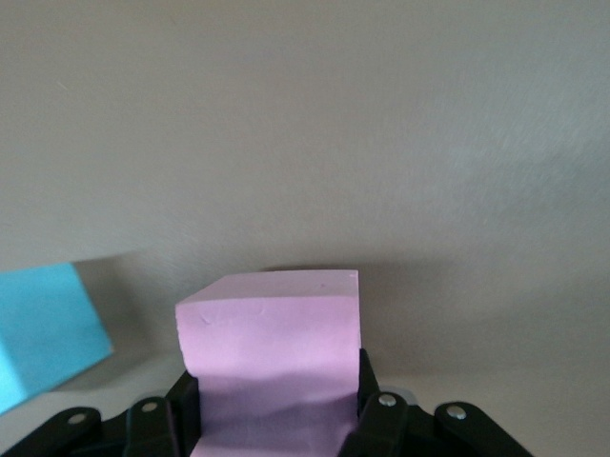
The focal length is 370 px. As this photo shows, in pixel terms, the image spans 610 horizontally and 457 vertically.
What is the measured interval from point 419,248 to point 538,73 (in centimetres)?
10.1

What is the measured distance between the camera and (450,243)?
184 millimetres

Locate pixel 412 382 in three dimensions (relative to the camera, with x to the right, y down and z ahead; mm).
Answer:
(54, 78, 188)

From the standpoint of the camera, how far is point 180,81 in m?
0.208

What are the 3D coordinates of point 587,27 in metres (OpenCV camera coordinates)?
(0.131, -0.095, 0.171)

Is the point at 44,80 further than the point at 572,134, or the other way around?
the point at 44,80

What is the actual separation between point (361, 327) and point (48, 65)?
0.796 ft

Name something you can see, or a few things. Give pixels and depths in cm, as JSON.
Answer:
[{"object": "block", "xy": [272, 357], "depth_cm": 12.3}]

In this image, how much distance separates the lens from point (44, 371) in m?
0.177

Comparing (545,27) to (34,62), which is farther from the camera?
(34,62)

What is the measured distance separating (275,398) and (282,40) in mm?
175

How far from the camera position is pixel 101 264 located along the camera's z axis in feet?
0.720

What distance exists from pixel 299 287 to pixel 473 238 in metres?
0.096

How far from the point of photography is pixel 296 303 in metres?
0.120

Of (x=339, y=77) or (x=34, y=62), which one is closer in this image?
(x=339, y=77)

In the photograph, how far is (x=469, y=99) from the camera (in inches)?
7.13

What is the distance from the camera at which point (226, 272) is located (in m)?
0.205

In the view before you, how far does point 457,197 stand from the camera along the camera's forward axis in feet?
0.600
